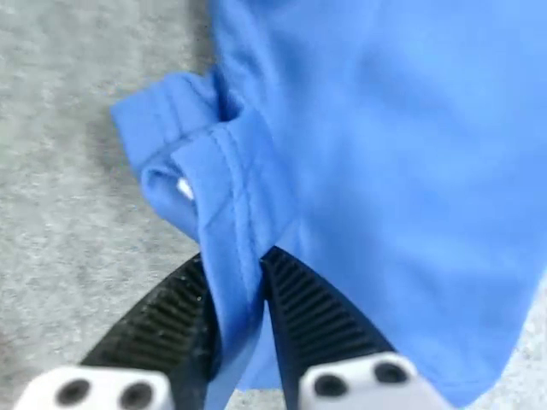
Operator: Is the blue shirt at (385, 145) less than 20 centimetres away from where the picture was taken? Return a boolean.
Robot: true
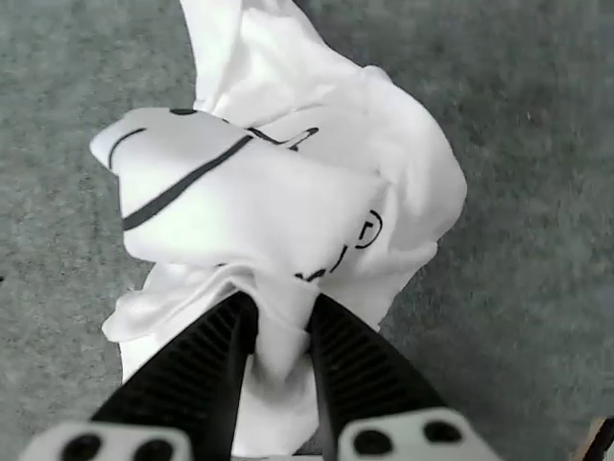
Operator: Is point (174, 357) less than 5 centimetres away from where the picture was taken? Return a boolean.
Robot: false
